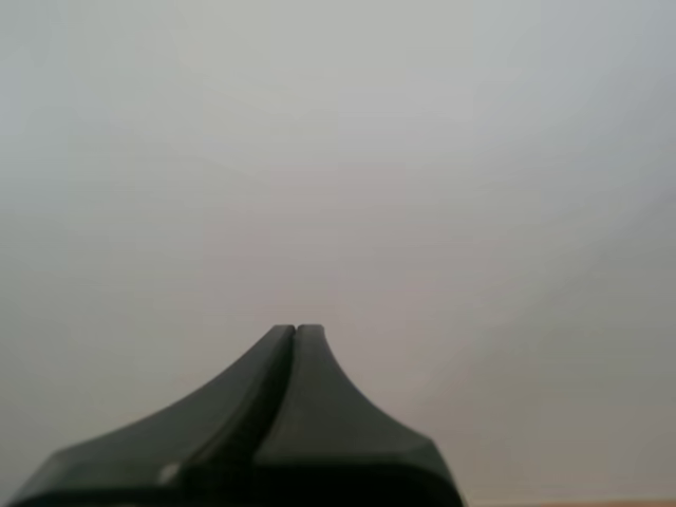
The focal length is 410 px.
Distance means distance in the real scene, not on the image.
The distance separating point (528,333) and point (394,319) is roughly 6.2 in.
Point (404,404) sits 19.3 in from the camera.
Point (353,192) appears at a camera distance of 19.0 in.
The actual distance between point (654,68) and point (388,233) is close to 14.0 in.
